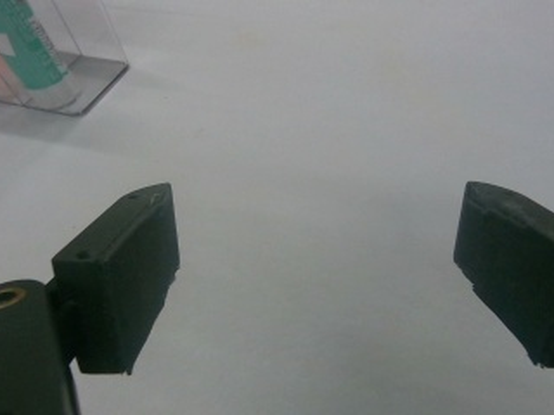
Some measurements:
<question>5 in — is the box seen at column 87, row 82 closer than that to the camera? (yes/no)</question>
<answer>no</answer>
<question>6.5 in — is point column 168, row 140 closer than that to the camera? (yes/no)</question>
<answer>no</answer>
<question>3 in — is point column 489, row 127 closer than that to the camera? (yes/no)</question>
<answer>no</answer>
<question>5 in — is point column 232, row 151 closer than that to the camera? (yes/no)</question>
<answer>no</answer>
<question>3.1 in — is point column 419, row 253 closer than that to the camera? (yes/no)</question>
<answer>no</answer>
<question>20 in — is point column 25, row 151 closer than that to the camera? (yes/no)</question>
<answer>yes</answer>
